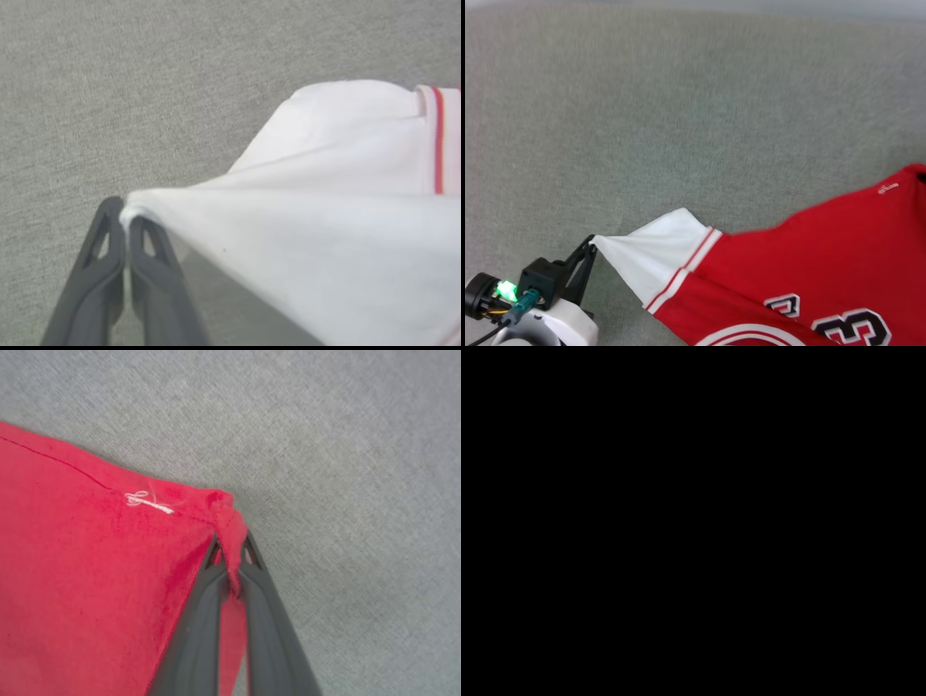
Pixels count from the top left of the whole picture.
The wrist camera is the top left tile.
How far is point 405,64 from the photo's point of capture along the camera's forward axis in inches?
8.08

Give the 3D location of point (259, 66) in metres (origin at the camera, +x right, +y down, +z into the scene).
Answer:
(0.014, -0.054, 0.201)

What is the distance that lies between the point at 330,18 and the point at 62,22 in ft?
0.511

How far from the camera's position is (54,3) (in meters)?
0.232

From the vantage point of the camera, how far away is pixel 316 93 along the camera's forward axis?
0.173m

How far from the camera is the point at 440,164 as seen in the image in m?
0.162

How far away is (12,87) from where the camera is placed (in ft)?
0.622

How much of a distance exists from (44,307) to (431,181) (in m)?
0.153

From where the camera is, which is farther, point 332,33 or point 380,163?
point 332,33

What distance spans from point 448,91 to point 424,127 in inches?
1.23

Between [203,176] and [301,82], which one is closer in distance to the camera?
[203,176]

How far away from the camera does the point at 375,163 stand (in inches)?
6.14

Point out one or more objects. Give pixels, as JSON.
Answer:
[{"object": "white sleeve", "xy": [348, 239]}]

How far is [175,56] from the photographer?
0.666ft

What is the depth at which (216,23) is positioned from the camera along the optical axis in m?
0.218

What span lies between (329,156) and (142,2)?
6.06 inches

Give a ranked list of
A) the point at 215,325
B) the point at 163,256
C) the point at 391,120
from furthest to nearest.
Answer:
1. the point at 391,120
2. the point at 215,325
3. the point at 163,256

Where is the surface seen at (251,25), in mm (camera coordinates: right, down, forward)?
(11, -82, 217)
